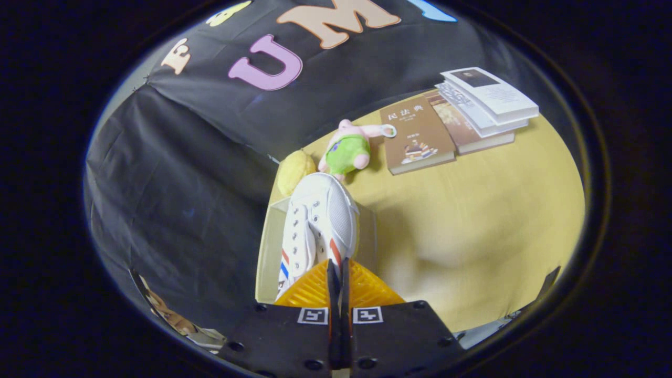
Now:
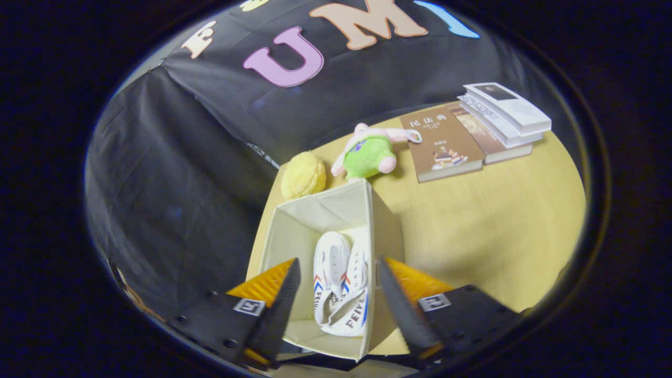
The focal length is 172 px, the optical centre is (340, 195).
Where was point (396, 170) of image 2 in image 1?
[371, 165]
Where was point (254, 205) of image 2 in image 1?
[260, 200]
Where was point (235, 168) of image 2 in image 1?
[239, 169]
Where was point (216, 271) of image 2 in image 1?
[231, 263]
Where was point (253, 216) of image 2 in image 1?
[259, 211]
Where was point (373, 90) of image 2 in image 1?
[354, 84]
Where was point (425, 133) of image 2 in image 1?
[400, 126]
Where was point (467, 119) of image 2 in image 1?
[444, 108]
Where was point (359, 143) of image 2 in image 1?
[336, 143]
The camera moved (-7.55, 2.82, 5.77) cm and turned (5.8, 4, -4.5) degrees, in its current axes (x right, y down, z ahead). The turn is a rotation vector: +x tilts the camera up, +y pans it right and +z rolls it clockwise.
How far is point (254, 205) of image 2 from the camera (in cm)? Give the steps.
In image 1: (260, 200)
Lens distortion: too large to triangulate
Depth by eye ≈ 79.9 cm
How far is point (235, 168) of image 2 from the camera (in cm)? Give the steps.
In image 1: (239, 169)
Lens distortion: too large to triangulate
Depth by eye ≈ 74.9 cm
